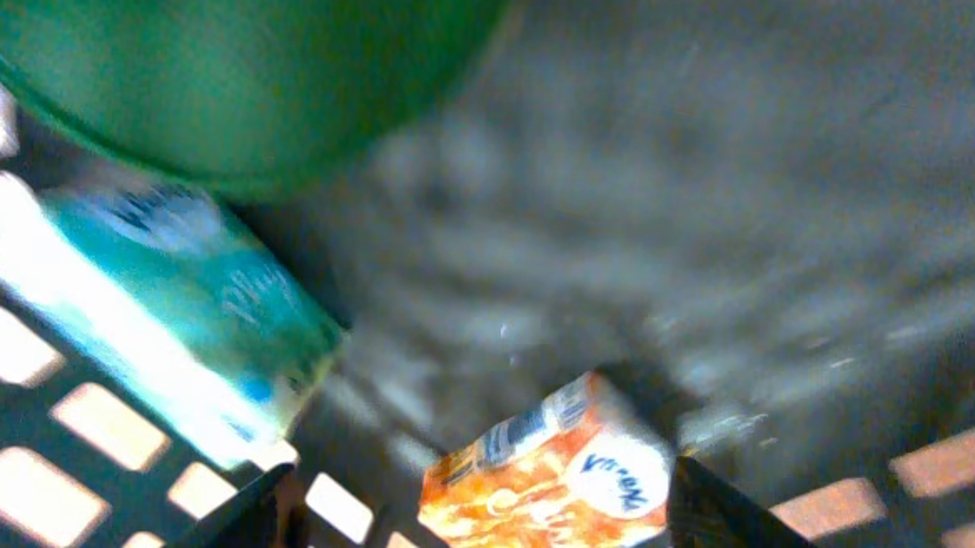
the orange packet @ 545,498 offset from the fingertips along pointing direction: 0.047 metres.
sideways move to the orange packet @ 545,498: Right: 0.017 metres.
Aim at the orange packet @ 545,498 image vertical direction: Down.
